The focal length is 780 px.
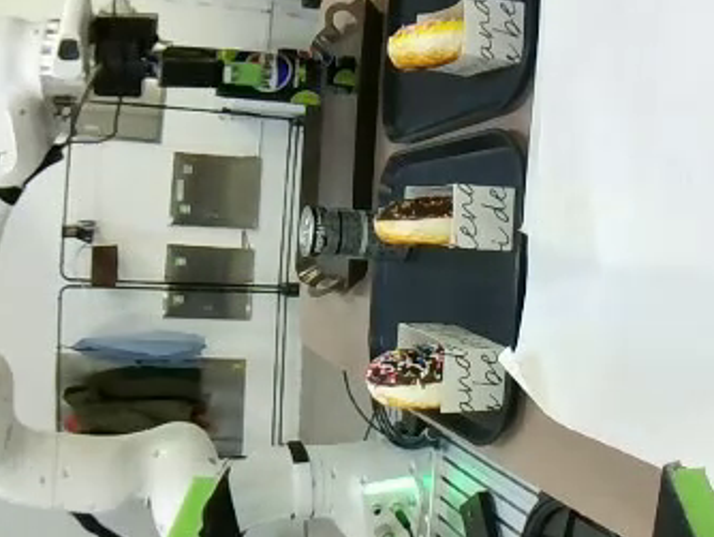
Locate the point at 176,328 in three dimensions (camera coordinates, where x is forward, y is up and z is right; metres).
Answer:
(3.923, -0.304, -0.929)

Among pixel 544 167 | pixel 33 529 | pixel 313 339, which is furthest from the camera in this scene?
pixel 33 529

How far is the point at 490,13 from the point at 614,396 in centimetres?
31.4

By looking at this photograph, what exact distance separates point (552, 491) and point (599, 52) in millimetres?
305

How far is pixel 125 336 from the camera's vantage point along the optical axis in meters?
3.854

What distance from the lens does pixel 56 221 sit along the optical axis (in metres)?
3.562

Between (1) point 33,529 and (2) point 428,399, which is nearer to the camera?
(2) point 428,399

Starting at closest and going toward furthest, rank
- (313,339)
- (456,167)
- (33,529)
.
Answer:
(456,167)
(313,339)
(33,529)

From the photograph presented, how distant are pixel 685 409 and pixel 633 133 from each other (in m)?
0.160

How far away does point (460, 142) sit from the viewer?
26.17 inches

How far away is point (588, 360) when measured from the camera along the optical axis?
45.8 cm

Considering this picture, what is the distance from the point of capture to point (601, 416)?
444mm

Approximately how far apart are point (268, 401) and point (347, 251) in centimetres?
341.3

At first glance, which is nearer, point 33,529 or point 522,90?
point 522,90

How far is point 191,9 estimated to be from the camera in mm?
3418

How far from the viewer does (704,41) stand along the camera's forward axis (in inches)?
14.68

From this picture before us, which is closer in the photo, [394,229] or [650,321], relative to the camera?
[650,321]

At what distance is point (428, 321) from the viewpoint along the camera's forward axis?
2.297 feet

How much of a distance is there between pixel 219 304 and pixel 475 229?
3.444 meters

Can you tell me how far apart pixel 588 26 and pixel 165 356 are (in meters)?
3.706

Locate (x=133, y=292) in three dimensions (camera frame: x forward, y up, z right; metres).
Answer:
(3.819, -0.116, -1.126)

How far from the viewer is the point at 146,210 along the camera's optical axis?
375.1 cm

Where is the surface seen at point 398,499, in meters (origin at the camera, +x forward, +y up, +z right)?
(1.026, -0.313, 0.054)
